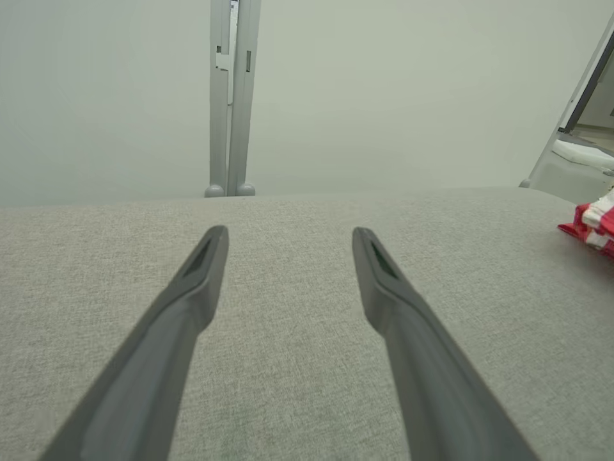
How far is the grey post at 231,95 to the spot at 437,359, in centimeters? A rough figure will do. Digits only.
60
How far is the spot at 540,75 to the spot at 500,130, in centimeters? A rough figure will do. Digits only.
16
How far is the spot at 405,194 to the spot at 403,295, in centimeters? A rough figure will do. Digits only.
39
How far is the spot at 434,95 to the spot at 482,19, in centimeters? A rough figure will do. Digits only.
18
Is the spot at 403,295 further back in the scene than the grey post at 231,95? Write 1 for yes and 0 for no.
0
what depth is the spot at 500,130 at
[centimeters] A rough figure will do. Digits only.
90
